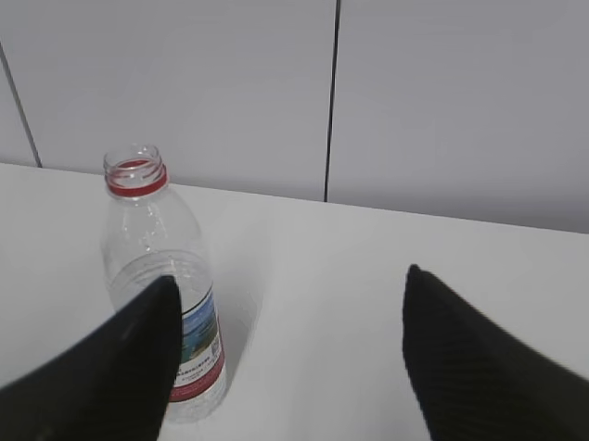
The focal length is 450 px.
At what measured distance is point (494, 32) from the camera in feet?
1.413

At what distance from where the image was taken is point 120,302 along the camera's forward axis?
0.271m

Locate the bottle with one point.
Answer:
(147,239)

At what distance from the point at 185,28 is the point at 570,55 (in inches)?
15.32

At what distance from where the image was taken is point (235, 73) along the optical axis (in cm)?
50.9

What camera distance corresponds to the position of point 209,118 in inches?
21.87

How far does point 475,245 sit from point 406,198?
0.343ft

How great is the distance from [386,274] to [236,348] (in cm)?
17.3

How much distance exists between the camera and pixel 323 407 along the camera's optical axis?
36.6cm

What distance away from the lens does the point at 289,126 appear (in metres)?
0.537

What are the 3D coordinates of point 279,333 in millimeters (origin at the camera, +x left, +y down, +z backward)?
(14, 103, -421)

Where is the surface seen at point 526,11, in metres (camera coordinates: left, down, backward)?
(-0.213, -0.193, -0.414)

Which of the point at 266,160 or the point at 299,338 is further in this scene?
the point at 266,160

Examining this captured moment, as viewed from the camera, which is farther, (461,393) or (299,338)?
(299,338)

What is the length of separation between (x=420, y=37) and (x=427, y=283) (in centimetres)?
40.0

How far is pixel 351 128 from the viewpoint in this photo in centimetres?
52.3

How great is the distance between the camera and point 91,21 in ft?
1.663

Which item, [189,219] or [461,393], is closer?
[461,393]
